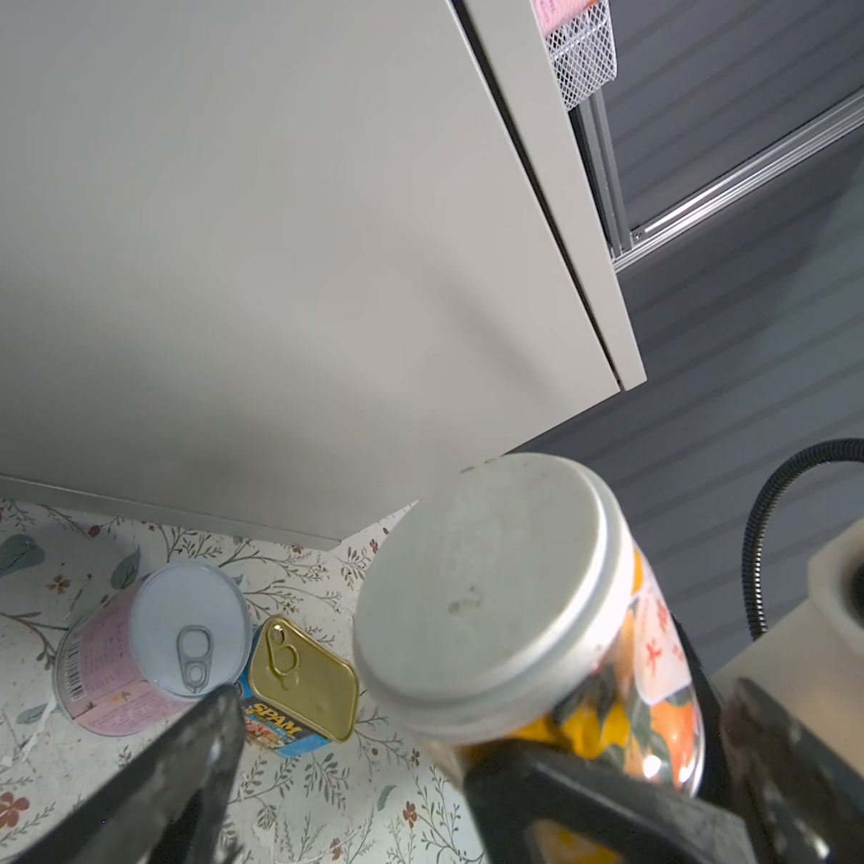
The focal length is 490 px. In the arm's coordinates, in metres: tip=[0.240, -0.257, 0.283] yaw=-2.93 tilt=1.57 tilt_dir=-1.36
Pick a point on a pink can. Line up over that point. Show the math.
Pink can: pixel (141, 650)
Spot straight below the gripper: (477, 713)
Error right in the image ≈ 0.008 m, after correcting for the viewing angle (in raw pixels, the point is left of the landing spot)
Error up in the image ≈ 0.113 m
Image right, in the arm's axes = (cos(yaw), sin(yaw)) = (cos(-2.93), sin(-2.93)) = (-0.978, -0.210)
Image up, in the arm's axes = (-sin(yaw), cos(yaw)) = (0.210, -0.978)
Move = error right · image right + error up · image up = 0.008 · (-0.978, -0.210) + 0.113 · (0.210, -0.978) = (0.016, -0.112) m
New position = tip + move = (0.240, -0.257) + (0.016, -0.112) = (0.256, -0.369) m
Distance to move = √(0.016² + (-0.112)²) = 0.113 m
Lined up to begin with (within 0.02 m)? 0.113 ≥ 0.02, so no
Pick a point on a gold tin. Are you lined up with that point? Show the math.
Gold tin: pixel (302, 674)
Spot straight below the gripper: (477, 713)
Error right in the image ≈ 0.112 m, after correcting for the viewing angle (in raw pixels, the point is left of the landing spot)
Error up in the image ≈ 0.175 m
Image right, in the arm's axes = (cos(yaw), sin(yaw)) = (cos(-2.93), sin(-2.93)) = (-0.978, -0.210)
Image up, in the arm's axes = (-sin(yaw), cos(yaw)) = (0.210, -0.978)
Move = error right · image right + error up · image up = 0.112 · (-0.978, -0.210) + 0.175 · (0.210, -0.978) = (-0.073, -0.195) m
New position = tip + move = (0.240, -0.257) + (-0.073, -0.195) = (0.167, -0.452) m
Distance to move = √((-0.073)² + (-0.195)²) = 0.208 m
Lined up (within 0.02 m)? 0.208 ≥ 0.02, so no
